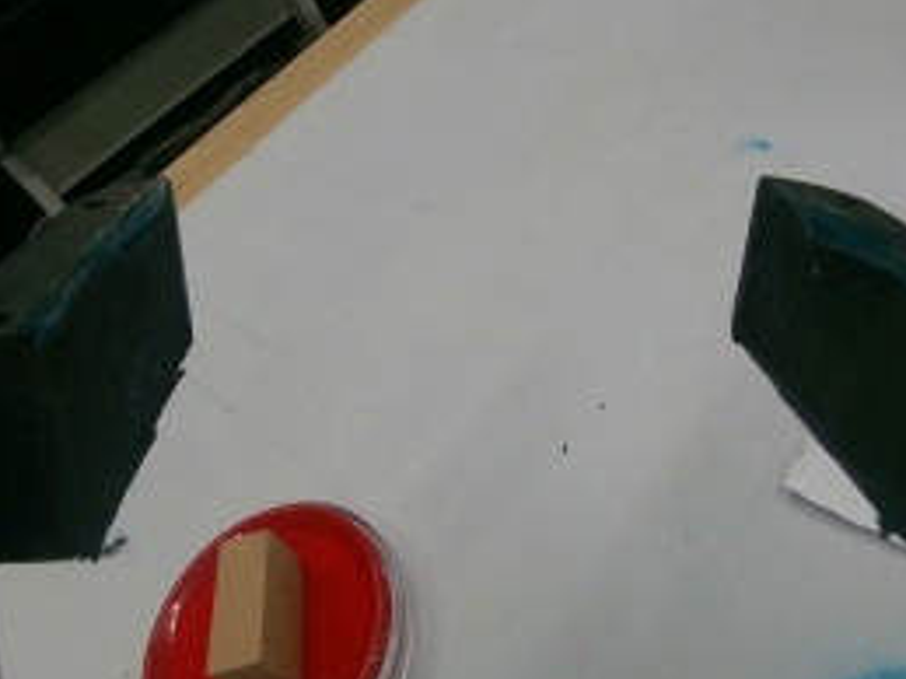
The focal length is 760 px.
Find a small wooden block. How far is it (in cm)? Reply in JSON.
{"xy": [257, 607], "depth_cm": 18.8}
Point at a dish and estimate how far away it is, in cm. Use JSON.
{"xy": [358, 596], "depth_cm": 20.7}
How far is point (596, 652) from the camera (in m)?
0.19
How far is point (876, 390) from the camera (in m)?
0.08
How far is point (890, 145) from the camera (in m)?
0.26
